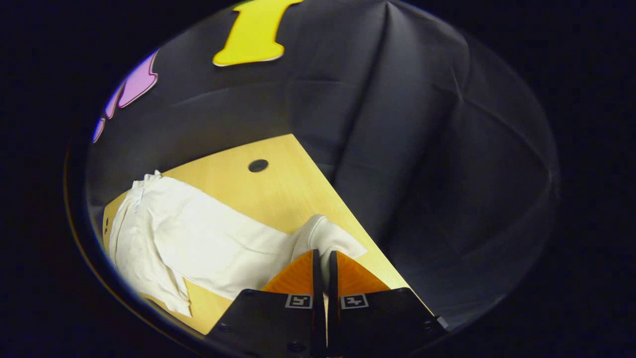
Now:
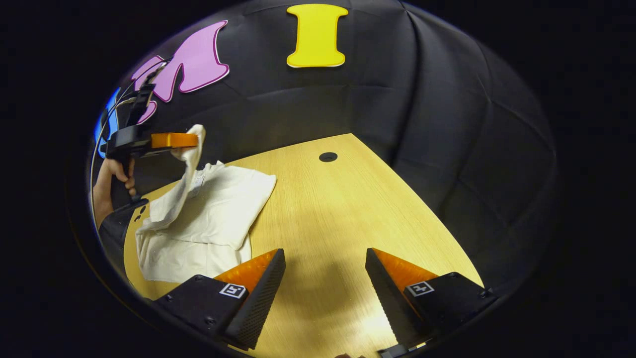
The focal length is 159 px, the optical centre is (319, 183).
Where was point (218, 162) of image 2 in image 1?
[156, 171]
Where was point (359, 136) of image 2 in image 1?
[299, 137]
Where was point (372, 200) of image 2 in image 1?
[293, 222]
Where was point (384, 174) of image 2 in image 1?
[314, 187]
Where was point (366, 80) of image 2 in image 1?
[309, 74]
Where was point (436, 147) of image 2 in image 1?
[389, 150]
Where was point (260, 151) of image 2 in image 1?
[195, 159]
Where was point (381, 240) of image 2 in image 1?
hidden
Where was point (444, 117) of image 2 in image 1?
[401, 116]
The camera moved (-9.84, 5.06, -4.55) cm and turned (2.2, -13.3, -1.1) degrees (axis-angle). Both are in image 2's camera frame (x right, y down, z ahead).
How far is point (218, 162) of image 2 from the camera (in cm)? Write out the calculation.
Same point in image 1: (156, 171)
Lens distortion: too large to triangulate
Depth: about 53.6 cm
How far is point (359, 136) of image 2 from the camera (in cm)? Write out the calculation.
Same point in image 1: (299, 137)
Lens distortion: too large to triangulate
Depth: about 61.5 cm
